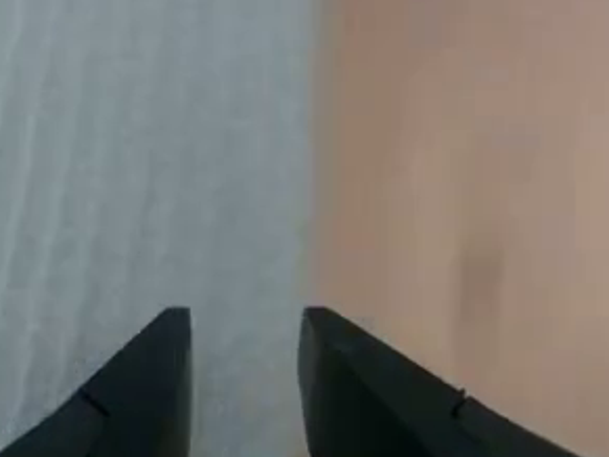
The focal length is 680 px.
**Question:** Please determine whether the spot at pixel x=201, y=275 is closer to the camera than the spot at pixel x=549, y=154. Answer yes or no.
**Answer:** Yes.

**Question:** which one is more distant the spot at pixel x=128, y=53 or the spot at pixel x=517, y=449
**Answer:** I'd go with the spot at pixel x=128, y=53.

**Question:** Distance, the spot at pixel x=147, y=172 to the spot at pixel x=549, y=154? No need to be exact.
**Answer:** I get 9 cm.

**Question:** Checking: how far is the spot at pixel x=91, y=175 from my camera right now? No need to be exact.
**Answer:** Close to 14 cm.

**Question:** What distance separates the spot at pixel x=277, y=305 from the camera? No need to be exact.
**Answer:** It's roughly 14 cm from the lens.

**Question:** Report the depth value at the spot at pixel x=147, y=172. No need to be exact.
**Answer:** Maybe 14 cm.

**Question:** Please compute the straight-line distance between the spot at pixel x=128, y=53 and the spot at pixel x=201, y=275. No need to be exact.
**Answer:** About 5 cm apart.

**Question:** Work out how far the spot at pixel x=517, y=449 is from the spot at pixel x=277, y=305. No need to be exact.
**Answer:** approx 8 cm

